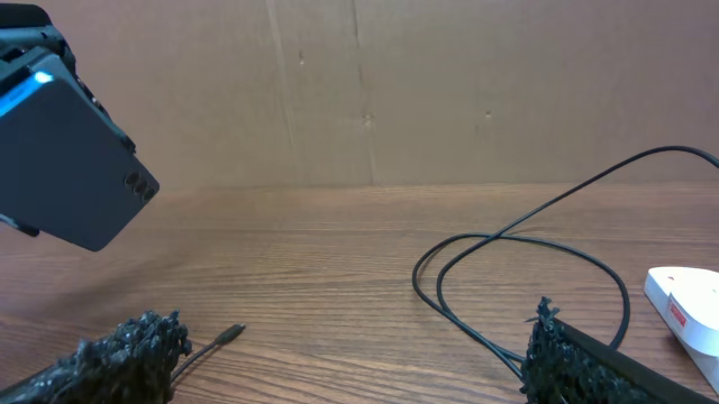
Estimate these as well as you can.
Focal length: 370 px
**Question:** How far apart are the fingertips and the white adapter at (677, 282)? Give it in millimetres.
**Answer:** ~355 millimetres.

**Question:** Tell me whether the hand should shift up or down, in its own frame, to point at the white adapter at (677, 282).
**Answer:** Down.

